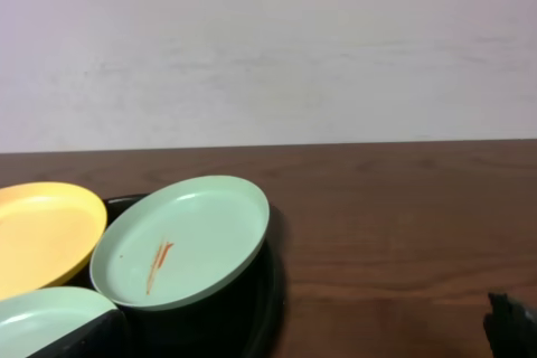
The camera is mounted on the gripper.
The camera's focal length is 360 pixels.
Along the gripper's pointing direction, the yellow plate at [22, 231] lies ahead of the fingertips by 28.4 centimetres.
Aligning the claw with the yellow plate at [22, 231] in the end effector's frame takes 31.6 centimetres to the left and 13.1 centimetres down.
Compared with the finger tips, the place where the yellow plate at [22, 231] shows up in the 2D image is higher.
